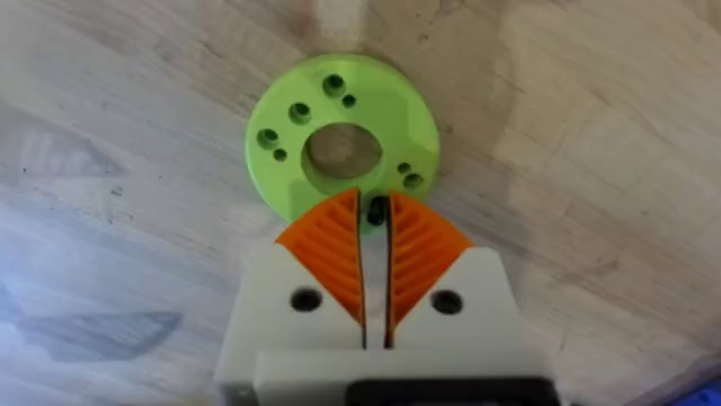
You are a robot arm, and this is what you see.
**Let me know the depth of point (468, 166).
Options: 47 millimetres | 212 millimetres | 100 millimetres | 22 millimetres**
212 millimetres

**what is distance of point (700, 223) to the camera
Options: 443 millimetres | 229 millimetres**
229 millimetres

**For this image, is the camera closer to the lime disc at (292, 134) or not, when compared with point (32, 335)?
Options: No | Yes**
Yes

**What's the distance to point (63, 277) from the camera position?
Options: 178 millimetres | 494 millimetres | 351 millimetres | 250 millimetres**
250 millimetres

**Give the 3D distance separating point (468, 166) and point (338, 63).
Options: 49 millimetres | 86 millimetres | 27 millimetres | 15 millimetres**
86 millimetres

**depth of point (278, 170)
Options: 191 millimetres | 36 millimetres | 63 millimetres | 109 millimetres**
191 millimetres

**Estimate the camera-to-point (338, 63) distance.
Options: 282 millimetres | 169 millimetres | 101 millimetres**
169 millimetres

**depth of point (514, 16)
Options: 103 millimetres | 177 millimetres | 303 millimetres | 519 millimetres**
177 millimetres

